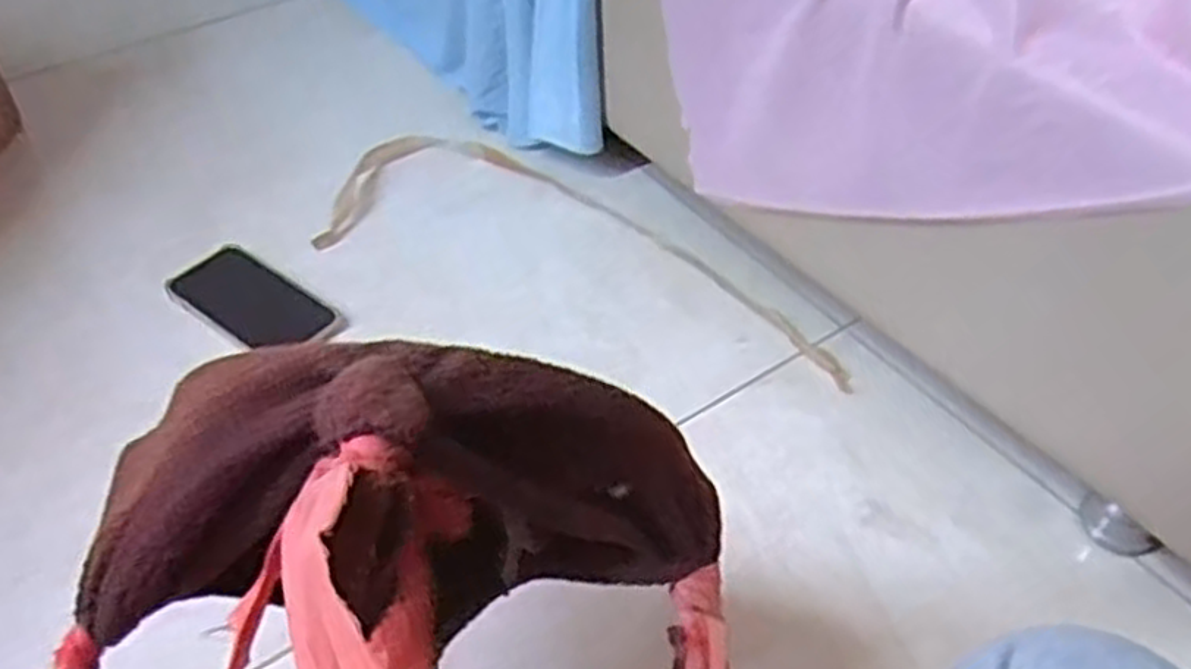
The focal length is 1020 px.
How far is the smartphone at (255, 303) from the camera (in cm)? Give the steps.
Edges: (166, 282), (344, 323)
Actual size parallel to the image plane: about 15.3 cm
Apparent size = sqrt((344 - 166)^2 + (323 - 282)^2) = 183 px
Depth = focal length * actual size / apparent size = 1020 * 15.3 / 183 = 85.3 cm
